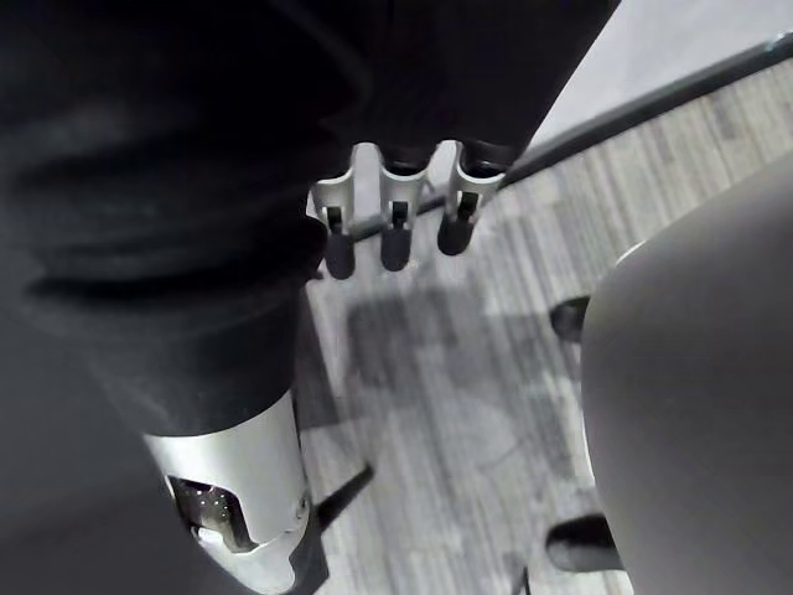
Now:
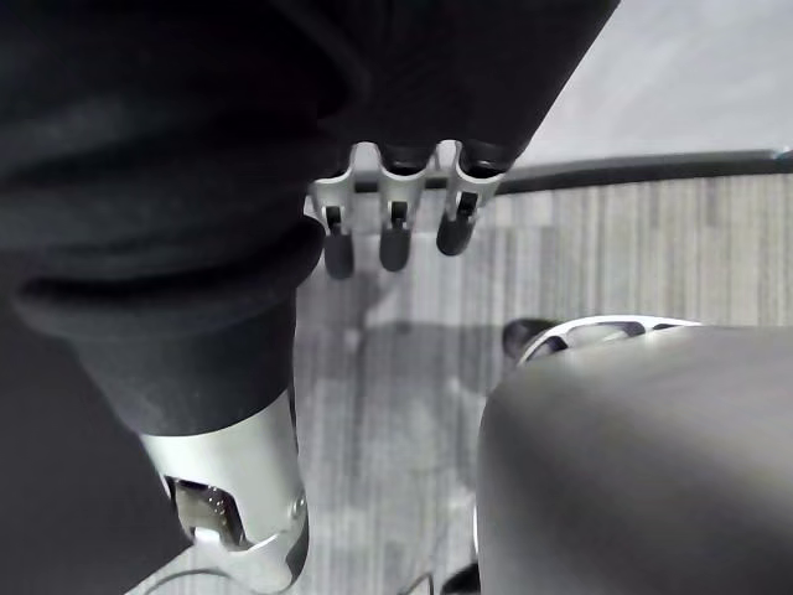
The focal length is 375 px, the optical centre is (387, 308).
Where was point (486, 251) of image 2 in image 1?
[505, 244]
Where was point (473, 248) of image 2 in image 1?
[492, 246]
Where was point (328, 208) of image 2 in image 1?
on the gripper
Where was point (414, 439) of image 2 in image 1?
[496, 444]
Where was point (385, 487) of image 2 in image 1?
[484, 499]
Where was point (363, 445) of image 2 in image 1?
[450, 463]
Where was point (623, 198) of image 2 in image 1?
[626, 147]
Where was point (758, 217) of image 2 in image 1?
[779, 112]
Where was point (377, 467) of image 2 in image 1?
[469, 481]
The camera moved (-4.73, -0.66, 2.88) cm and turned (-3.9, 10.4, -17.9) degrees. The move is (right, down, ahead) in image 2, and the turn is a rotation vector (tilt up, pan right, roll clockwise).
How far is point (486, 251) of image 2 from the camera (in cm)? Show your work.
In image 1: (505, 244)
Lens distortion: small
With the camera's turn undone = (505, 244) rotated by (3.9, -10.4, 17.9) degrees = (452, 249)
Disparity in x = 452 - 486 = -34 px
Pixels from centre = 452 - 387 = 65 px
Depth = (focal length * move right - pixels from centre * move ahead) / disparity = (375 * (-4.73) - 65 * 2.88) / (-34) = (-1773.75 - 187.2) / (-34) = -1960.95 / (-34) = 57.7 cm
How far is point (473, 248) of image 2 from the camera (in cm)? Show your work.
In image 1: (492, 246)
Lens distortion: small
With the camera's turn undone = (492, 246) rotated by (3.9, -10.4, 17.9) degrees = (440, 247)
Disparity in x = 440 - 473 = -33 px
Pixels from centre = 440 - 387 = 53 px
Depth = (focal length * move right - pixels from centre * move ahead) / disparity = (375 * (-4.73) - 53 * 2.88) / (-33) = (-1773.75 - 152.64) / (-33) = -1926.39 / (-33) = 58.4 cm
